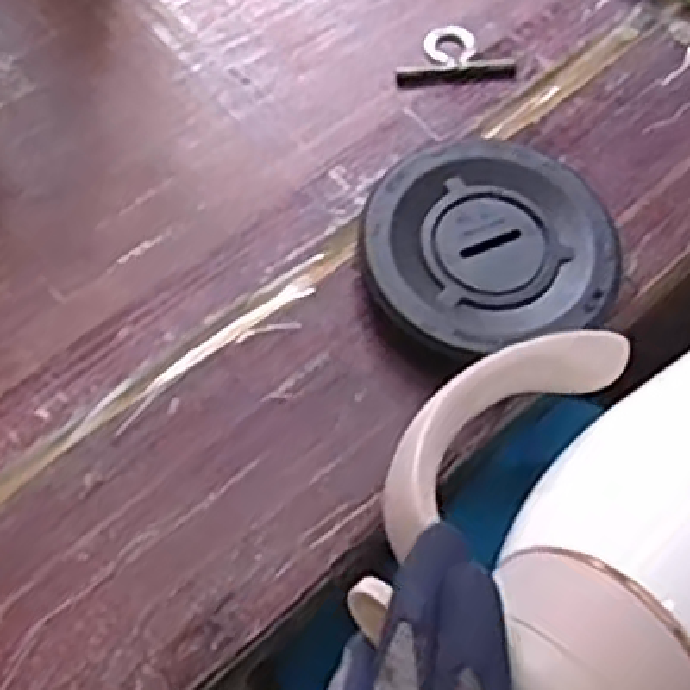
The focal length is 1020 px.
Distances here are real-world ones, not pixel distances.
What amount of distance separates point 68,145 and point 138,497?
0.199 meters

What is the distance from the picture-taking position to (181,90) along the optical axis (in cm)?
56.1

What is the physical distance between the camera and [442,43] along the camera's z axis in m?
0.592

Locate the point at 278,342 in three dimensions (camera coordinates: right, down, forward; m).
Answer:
(-0.032, -0.002, 0.503)

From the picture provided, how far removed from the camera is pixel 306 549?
1.504 feet

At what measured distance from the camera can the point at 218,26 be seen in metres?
0.584

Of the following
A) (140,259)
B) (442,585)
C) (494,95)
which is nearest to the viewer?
(442,585)

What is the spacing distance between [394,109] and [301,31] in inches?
3.04

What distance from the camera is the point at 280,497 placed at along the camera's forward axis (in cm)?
46.6

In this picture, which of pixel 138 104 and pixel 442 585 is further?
pixel 138 104

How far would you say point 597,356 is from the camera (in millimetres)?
414

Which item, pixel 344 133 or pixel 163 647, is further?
pixel 344 133

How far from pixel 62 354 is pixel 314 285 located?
4.97 inches

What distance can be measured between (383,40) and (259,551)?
1.006ft

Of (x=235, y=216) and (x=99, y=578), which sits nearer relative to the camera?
(x=99, y=578)

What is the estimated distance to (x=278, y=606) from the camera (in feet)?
1.472

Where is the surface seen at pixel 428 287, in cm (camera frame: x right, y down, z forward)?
(4.1, -2.9, 49.2)

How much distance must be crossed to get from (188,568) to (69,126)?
0.814ft

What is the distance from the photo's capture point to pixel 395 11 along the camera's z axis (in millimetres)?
600

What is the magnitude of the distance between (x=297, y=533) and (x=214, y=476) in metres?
0.046

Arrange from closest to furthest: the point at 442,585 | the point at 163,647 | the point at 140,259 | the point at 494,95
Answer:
1. the point at 442,585
2. the point at 163,647
3. the point at 140,259
4. the point at 494,95

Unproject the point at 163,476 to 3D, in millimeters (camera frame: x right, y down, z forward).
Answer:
(-82, 59, 469)

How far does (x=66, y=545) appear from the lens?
1.483 feet
